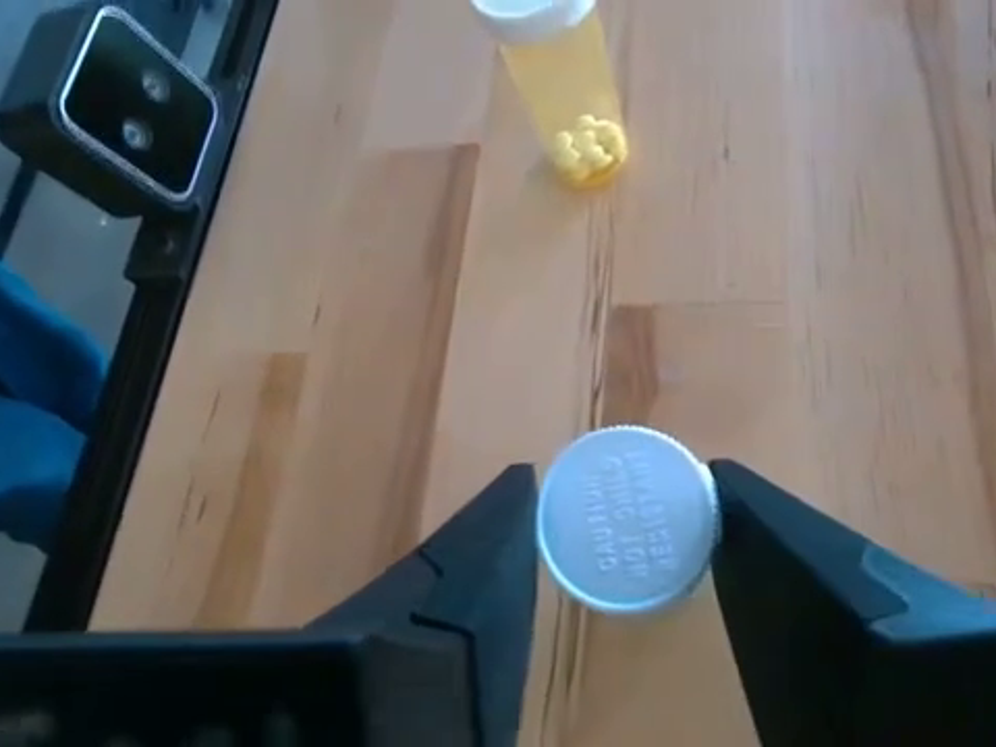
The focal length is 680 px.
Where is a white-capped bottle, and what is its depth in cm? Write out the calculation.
Pixel: (629, 521)
Opposite edges: (627, 426), (627, 613)
Span in pixels = 613 - 426 = 187 px
Real span ≈ 2.6 cm
Depth = focal length × real span / span in pixels = 680 × 2.6 / 187 = 9.5 cm
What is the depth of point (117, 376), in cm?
20.9
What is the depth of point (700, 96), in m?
0.191
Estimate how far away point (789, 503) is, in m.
0.089
